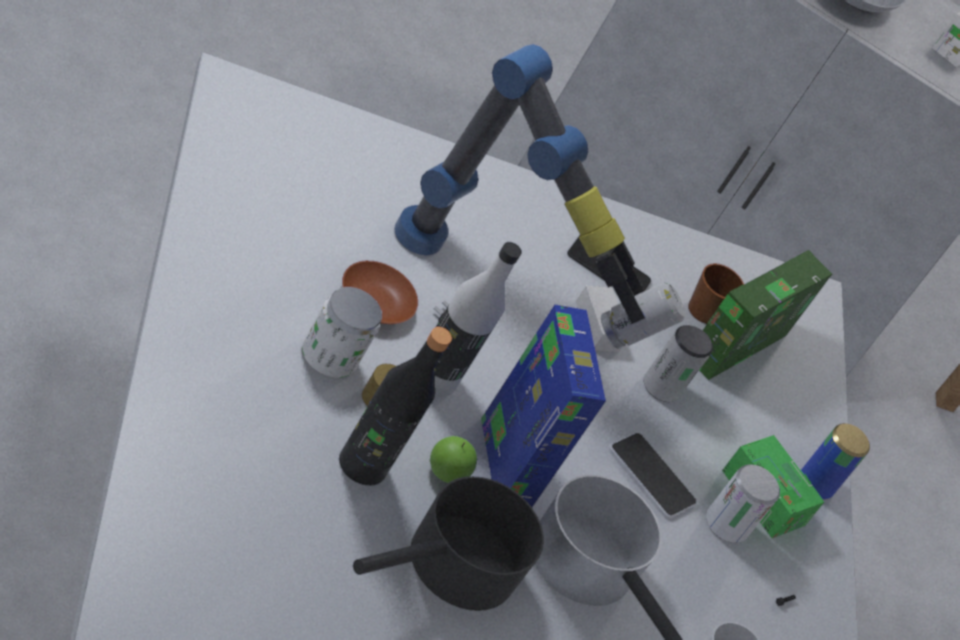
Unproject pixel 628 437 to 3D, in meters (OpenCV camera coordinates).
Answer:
(0.230, 0.182, 4.036)

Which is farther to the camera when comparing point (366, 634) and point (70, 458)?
point (70, 458)

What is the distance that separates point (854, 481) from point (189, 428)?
2.171 metres

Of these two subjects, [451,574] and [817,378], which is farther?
[817,378]

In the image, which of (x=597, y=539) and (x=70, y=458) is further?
(x=70, y=458)

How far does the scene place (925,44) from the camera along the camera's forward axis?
16.942 ft

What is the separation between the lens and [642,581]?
3.725 meters

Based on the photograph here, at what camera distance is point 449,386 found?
3927 mm

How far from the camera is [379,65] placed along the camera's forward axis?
5.759m

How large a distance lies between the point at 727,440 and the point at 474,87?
74.58 inches

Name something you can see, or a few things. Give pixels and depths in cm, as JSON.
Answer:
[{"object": "phone", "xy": [653, 475], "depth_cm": 400.4}, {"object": "bowl", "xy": [384, 289], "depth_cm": 403.8}]

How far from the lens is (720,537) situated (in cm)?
398.0

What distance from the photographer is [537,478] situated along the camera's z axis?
379.3cm

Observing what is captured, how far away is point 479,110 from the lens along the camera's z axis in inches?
155.17

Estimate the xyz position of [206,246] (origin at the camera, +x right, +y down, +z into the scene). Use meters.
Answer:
(-0.415, -0.112, 3.950)

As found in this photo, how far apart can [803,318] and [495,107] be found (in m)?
0.787

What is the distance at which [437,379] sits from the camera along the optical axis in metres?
3.912

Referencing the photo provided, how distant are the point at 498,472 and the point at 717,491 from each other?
39.7 cm
